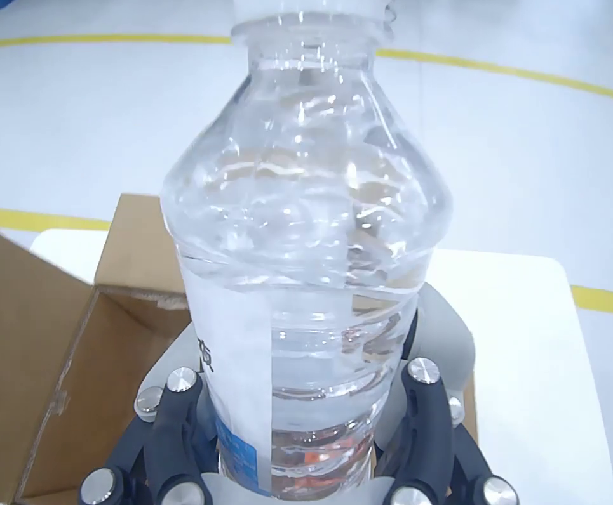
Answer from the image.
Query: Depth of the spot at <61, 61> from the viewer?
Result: 1.9 m
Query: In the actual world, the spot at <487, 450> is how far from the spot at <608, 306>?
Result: 1.3 m
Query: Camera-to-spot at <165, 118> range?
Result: 1.6 m
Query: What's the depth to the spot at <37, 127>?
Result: 1.6 m
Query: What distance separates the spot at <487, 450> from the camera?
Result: 0.4 m
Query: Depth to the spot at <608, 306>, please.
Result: 1.2 m
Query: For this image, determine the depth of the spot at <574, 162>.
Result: 1.6 m
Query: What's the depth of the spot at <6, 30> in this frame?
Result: 2.1 m
